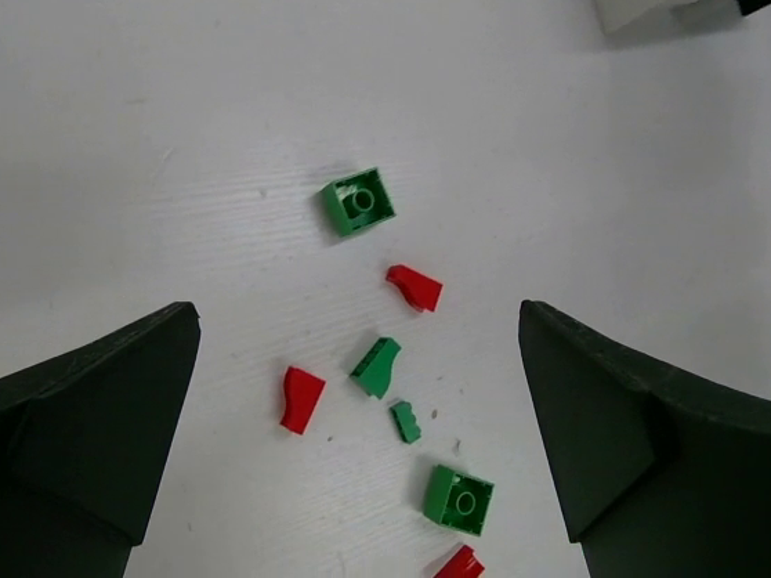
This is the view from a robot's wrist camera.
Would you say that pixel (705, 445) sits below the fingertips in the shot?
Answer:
yes
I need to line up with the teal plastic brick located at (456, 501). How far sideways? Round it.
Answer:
2 in to the right
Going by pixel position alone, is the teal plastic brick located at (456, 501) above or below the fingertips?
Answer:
below
